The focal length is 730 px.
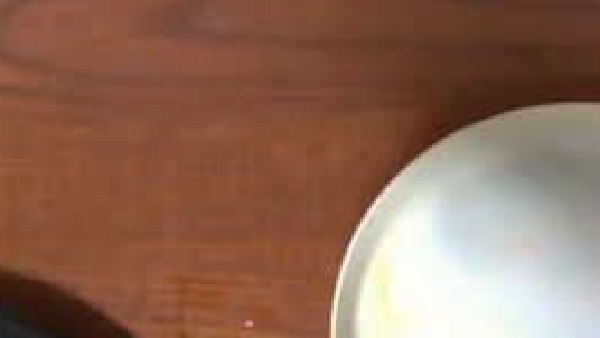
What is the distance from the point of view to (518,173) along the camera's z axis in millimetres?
311

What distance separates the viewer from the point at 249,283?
1.068 feet

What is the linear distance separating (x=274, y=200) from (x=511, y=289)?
0.349 feet

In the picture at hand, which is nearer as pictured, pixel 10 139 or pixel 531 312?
pixel 531 312

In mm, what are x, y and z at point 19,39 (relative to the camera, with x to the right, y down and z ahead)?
(-154, -72, 385)

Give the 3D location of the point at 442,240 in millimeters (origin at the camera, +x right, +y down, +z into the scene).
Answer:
(56, 30, 308)

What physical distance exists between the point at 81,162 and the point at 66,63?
5.8 centimetres

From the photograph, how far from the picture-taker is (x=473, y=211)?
31.0cm

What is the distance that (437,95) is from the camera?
0.345 metres

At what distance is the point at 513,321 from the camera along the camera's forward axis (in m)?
0.300

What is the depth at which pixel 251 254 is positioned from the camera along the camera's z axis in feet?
1.082

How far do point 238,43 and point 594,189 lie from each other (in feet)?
0.563

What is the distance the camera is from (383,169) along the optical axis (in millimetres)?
337

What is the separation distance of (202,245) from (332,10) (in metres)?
0.131

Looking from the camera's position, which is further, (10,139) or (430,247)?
(10,139)

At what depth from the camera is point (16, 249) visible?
0.344 meters

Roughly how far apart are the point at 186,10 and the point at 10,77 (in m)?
0.102

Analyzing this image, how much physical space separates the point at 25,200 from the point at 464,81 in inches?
8.56

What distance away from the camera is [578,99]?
0.337 meters

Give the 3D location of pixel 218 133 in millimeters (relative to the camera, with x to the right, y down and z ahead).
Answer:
(-40, -17, 352)
